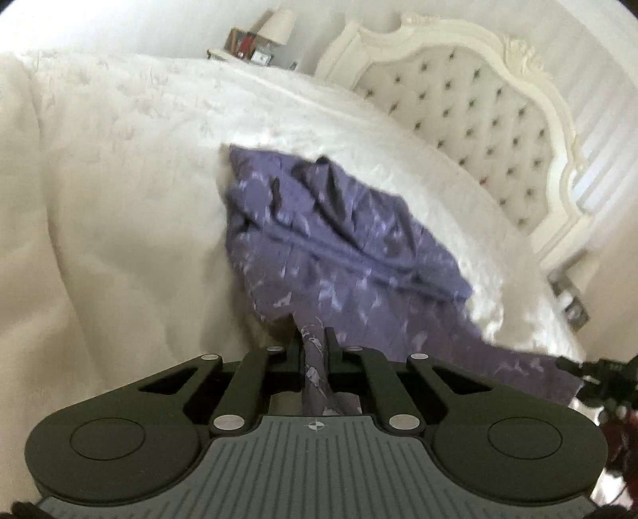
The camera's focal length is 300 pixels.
**How far does the spot at [146, 221] sit from the white bed seen at [119, 179], in centimetres?**
7.2 cm

**How far is the spot at [431, 268] from the purple garment seen at [330, 248], in centimetres?**
21.6 cm

**What's the as-the-crow-flies distance from the spot at [501, 249] to the spot at [430, 334], in centimetres?**
87.8 cm

**Please tell me whether the spot at [296, 272] or the purple garment seen at [330, 248] is farther from the camera.**
The purple garment seen at [330, 248]

**Estimate the distance between the camera and the spot at [430, 334]. Give it in centimetres.**
38.3 cm

**Straight-line distance, the spot at [296, 272] to the spot at [509, 64], in centimetres?**
172.7 cm

